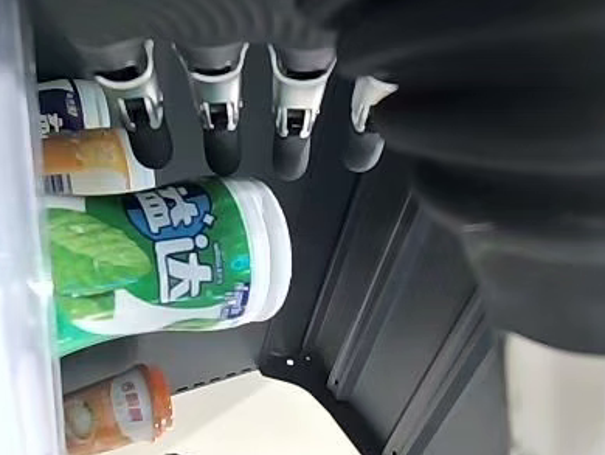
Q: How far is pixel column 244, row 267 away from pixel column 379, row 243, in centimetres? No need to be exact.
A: About 32 centimetres
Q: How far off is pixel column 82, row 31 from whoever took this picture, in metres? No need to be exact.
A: About 0.09 metres
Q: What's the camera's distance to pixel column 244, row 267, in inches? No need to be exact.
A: About 7 inches
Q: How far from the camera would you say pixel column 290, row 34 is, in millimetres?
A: About 81 millimetres
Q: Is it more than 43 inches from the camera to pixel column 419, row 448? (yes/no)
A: No
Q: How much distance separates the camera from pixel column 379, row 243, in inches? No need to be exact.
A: About 19 inches
